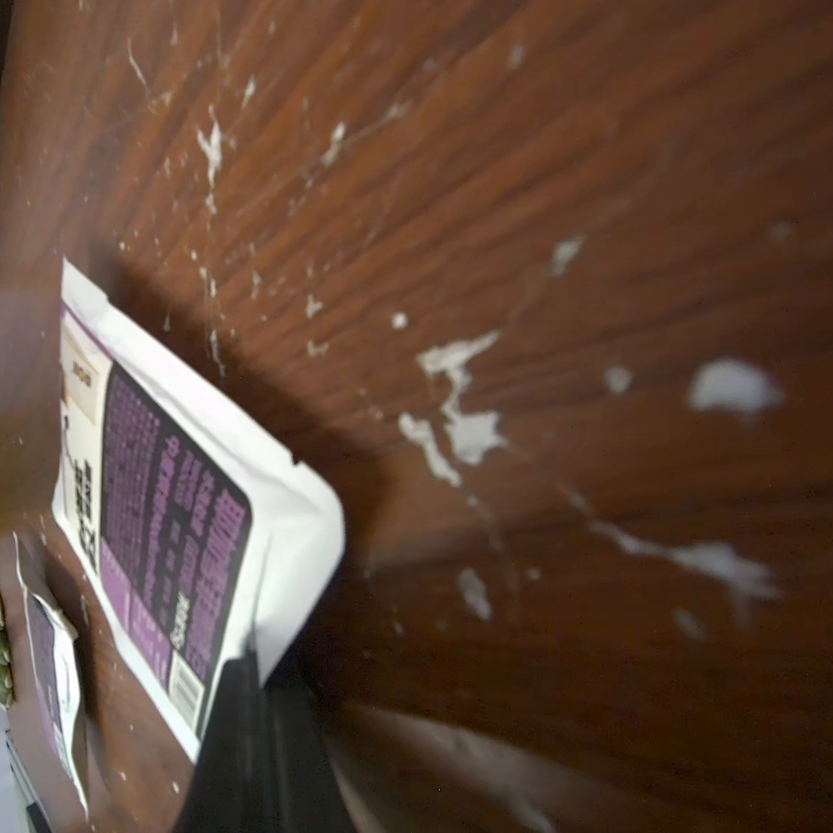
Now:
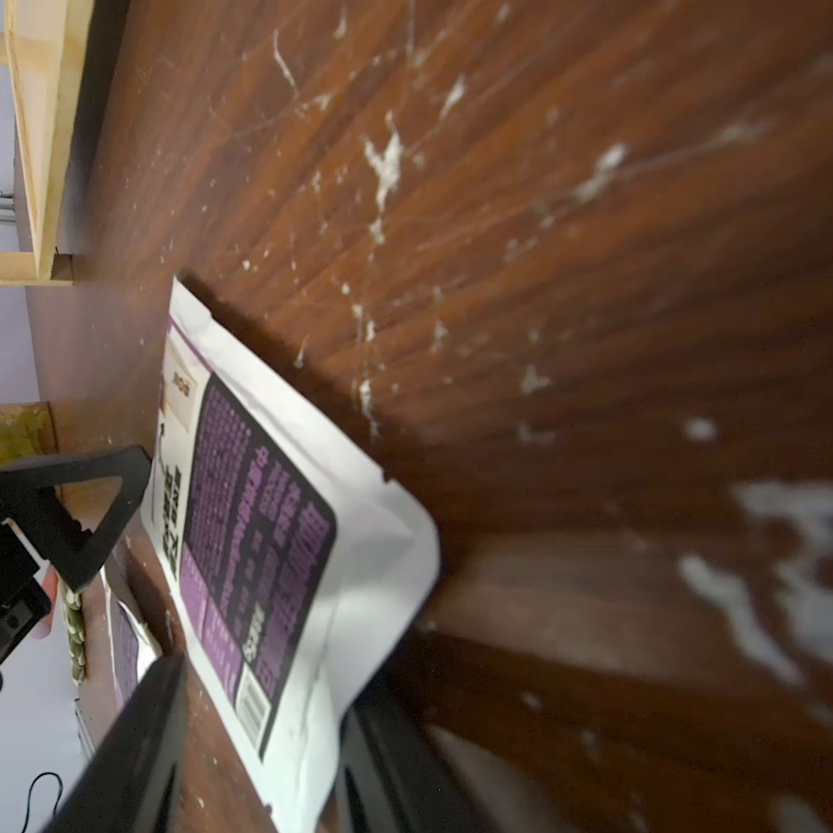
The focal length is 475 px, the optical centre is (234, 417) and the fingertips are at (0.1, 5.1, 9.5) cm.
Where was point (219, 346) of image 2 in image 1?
[118, 333]
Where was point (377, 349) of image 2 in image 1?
[218, 302]
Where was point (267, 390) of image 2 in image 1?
[166, 373]
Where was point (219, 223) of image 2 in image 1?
[99, 211]
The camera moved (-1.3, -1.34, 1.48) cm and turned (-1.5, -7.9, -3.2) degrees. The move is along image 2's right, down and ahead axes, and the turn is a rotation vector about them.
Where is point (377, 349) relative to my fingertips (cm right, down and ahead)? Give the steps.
Same point in image 1: (218, 302)
Lens distortion: small
Without the rotation = (218, 302) rotated by (1.5, 7.9, 3.2) degrees = (291, 289)
Disparity in x = 291 − 377 = -86 px
Pixels from centre = 291 − 234 = 57 px
Depth = (focal length × move right − pixels from centre × move ahead) ÷ disparity = (475 × (-1.3) − 57 × 1.48) ÷ (-86) = (-617.5 − 84.36) ÷ (-86) = -701.86 ÷ (-86) = 8.2 cm
Right of the camera = (x − centre x) × depth ÷ focal length = (377 − 234) × 8.2 ÷ 475 = 2.5 cm
Down from the camera = (y − centre y) × depth ÷ focal length = (349 − 417) × 8.2 ÷ 475 = -1.2 cm
From the fingertips = (right, down, depth) − fingertips = (2.5, -1.2, 8.2) − (0.1, 5.1, 9.5) = (2.4, -6.3, -1.3) cm
Between the fingers? no
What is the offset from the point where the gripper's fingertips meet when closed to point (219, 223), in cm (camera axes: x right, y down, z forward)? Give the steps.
Same point in image 1: (99, 211)
Lens distortion: small
Without the rotation = (99, 211) rotated by (1.5, 7.9, 3.2) degrees = (178, 197)
Disparity in x = 178 − 219 = -41 px
Pixels from centre = 178 − 234 = -56 px
Depth = (focal length × move right − pixels from centre × move ahead) ÷ disparity = (475 × (-1.3) − (-56) × 1.48) ÷ (-41) = (-617.5 − (-82.88)) ÷ (-41) = -534.62 ÷ (-41) = 13.0 cm
Right of the camera ≈ -0.4 cm
Down from the camera ≈ -5.0 cm
From the fingertips = (right, down, depth) − fingertips = (-0.4, -5.0, 13.0) − (0.1, 5.1, 9.5) = (-0.5, -10.1, 3.5) cm
Between the fingers? no
